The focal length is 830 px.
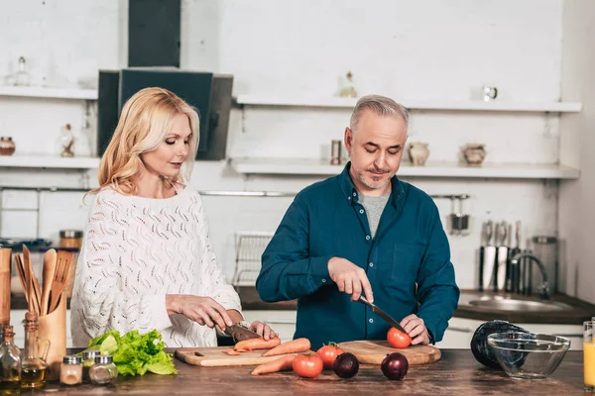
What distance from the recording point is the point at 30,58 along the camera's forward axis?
4.80m

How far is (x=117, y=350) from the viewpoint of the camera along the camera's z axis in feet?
7.36

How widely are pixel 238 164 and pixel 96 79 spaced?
0.99 meters

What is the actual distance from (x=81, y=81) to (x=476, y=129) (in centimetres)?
237

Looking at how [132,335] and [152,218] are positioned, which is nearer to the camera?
[132,335]

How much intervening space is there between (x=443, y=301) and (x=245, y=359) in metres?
0.74

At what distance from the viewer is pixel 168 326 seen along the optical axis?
8.45 feet

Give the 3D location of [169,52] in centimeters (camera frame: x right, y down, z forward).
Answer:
(-71, -81, 462)

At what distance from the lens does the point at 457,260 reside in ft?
16.8

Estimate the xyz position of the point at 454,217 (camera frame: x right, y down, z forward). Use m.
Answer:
(0.95, 0.12, 5.04)

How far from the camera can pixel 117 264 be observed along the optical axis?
266 centimetres

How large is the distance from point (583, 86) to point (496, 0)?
768mm

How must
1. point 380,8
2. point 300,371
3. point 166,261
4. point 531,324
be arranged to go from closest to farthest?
point 300,371
point 166,261
point 531,324
point 380,8

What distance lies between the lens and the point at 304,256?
9.17ft

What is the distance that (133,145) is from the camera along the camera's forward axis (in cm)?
273

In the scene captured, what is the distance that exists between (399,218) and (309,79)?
2.30 m

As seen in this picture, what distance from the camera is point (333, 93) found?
4961 mm

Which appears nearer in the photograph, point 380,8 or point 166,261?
point 166,261

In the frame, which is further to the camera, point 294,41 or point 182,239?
point 294,41

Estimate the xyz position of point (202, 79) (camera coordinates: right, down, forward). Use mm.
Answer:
(-512, -641, 4508)

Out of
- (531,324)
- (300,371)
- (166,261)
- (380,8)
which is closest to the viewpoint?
(300,371)

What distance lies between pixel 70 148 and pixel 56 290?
2702 mm

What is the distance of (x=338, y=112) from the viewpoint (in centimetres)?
498
